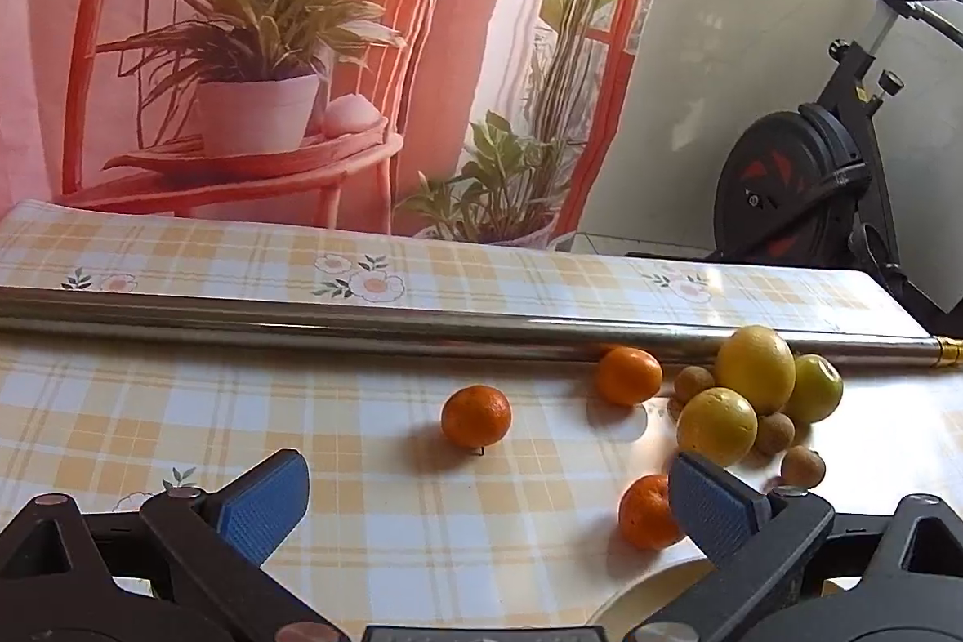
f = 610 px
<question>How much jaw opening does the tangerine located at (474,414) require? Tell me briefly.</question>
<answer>Close to 0.036 m.</answer>
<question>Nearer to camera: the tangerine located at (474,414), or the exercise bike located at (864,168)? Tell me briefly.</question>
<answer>The tangerine, by the look of it.</answer>
